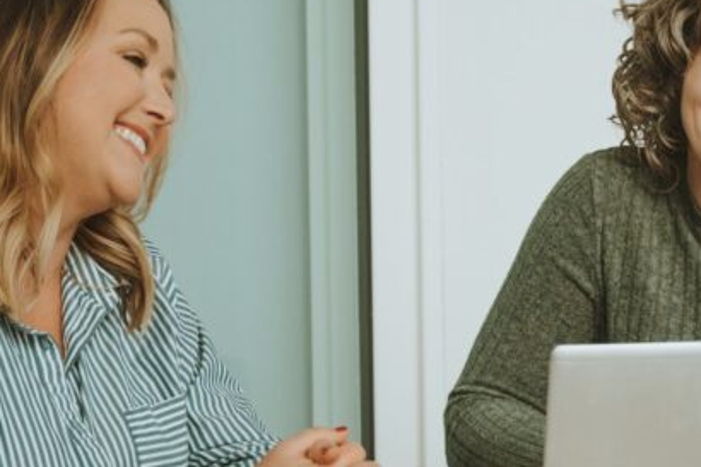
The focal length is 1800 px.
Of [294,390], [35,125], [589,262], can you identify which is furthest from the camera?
[294,390]

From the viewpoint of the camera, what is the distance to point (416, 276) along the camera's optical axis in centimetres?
338

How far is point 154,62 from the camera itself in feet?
5.95

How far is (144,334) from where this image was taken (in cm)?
185

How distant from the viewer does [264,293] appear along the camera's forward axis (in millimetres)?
3222

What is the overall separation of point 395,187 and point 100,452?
1701mm

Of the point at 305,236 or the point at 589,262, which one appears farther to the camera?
the point at 305,236

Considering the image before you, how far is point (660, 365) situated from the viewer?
1.28m

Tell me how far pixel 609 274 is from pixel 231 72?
1.20 meters

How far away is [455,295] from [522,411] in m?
1.49

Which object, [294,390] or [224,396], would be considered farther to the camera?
[294,390]

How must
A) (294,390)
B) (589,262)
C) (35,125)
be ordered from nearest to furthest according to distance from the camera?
(35,125)
(589,262)
(294,390)

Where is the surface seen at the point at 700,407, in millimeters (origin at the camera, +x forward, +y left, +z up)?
(1286, -251, -125)

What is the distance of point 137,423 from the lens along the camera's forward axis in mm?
1756

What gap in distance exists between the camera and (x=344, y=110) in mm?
3329

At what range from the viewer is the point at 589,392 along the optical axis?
1278mm

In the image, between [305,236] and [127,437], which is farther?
[305,236]

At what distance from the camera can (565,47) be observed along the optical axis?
3597 mm

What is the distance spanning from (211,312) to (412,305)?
1.44 feet

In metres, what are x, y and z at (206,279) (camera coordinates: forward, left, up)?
(3.11, 0.25, -0.08)

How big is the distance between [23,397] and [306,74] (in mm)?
1707

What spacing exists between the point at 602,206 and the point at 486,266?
53.9 inches

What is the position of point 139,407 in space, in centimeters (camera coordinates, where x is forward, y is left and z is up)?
(177, 21, -17)
